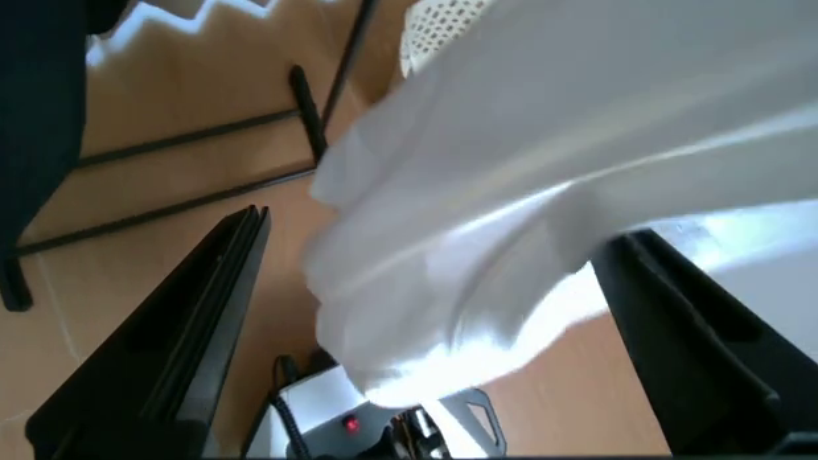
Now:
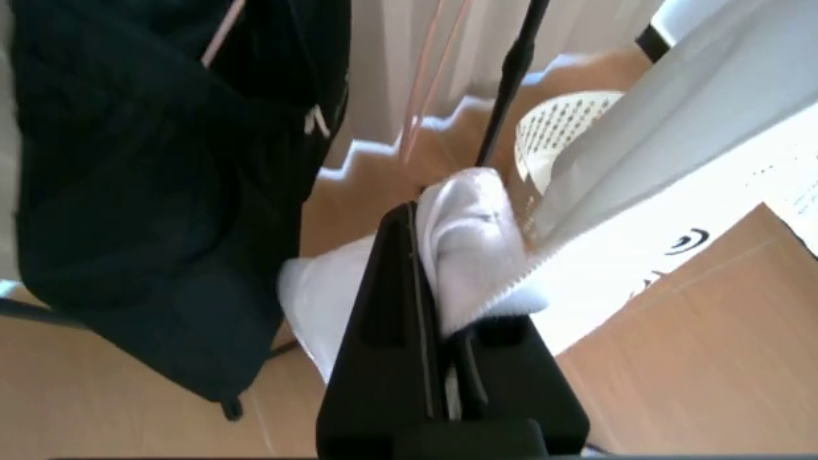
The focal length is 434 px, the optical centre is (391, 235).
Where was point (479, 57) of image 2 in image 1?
out of view
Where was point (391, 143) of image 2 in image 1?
[263, 3]
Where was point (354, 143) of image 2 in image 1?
out of view
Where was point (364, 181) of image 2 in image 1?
[222, 44]
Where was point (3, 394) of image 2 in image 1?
out of view
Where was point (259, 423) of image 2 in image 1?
[55, 315]
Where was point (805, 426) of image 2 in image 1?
[593, 344]
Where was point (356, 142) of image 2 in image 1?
out of view
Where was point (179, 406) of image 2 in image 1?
out of view
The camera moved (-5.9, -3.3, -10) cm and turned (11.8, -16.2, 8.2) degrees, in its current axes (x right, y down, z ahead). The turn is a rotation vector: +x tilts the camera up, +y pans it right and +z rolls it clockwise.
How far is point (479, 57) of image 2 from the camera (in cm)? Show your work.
Match in image 1: out of view, so can't triangulate
Depth ~ 121.9 cm
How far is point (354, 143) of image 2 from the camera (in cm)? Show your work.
Match in image 1: out of view, so can't triangulate
Depth ~ 133.5 cm
